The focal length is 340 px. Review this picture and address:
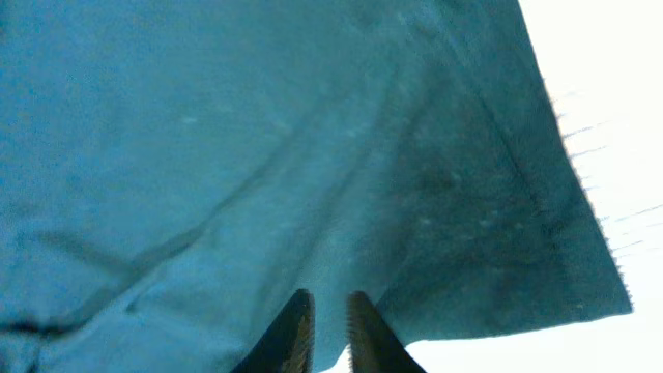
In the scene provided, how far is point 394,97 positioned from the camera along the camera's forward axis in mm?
155

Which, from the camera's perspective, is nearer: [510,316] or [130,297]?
[510,316]

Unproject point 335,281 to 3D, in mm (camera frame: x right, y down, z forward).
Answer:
(4, 55, 192)

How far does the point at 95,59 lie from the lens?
0.200 m

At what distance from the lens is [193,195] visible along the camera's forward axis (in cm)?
20.5

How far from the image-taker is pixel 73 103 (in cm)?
21.5

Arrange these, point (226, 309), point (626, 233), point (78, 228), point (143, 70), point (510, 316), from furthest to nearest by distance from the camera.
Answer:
1. point (78, 228)
2. point (226, 309)
3. point (143, 70)
4. point (510, 316)
5. point (626, 233)

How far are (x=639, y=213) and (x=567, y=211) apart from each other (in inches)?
1.02

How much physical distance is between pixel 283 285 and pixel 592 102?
17.8 cm

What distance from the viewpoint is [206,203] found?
0.670 ft

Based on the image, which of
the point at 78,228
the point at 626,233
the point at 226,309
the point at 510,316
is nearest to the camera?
the point at 626,233

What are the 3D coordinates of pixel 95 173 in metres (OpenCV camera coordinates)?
(-0.158, -0.008, 0.226)

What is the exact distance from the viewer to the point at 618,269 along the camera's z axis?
14.7 centimetres

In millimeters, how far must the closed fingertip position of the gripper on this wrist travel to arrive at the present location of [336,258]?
93

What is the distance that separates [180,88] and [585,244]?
8.51 inches

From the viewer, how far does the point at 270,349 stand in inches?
2.37

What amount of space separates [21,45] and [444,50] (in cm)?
25.9

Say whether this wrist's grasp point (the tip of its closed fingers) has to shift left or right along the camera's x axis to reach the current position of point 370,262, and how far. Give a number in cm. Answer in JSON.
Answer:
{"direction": "right", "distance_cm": 2.3}

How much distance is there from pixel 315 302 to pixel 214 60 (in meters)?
0.147

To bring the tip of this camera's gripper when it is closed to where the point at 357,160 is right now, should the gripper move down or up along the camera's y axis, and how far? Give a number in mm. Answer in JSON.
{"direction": "up", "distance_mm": 47}

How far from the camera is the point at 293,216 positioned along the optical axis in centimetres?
18.8

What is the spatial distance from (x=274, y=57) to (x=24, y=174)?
8.80 inches

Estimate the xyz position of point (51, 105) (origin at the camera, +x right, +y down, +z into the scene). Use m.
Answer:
(-0.184, -0.053, 0.221)

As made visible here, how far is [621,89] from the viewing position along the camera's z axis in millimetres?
129

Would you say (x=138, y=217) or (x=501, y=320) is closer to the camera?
(x=501, y=320)

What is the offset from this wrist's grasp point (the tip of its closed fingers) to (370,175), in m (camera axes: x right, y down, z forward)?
(0.021, -0.040, 0.074)

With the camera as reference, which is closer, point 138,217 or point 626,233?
point 626,233
